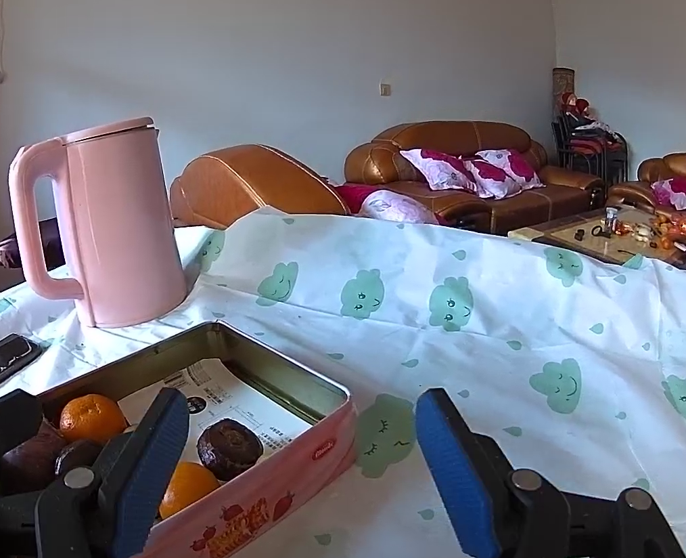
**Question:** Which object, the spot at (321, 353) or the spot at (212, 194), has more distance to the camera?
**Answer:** the spot at (212, 194)

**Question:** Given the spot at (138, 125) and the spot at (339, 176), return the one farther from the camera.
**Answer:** the spot at (339, 176)

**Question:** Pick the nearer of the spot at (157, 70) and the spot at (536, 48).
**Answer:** the spot at (157, 70)

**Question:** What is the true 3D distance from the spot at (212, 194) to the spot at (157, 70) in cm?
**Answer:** 114 cm

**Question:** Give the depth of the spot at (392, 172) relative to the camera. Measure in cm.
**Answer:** 254 cm

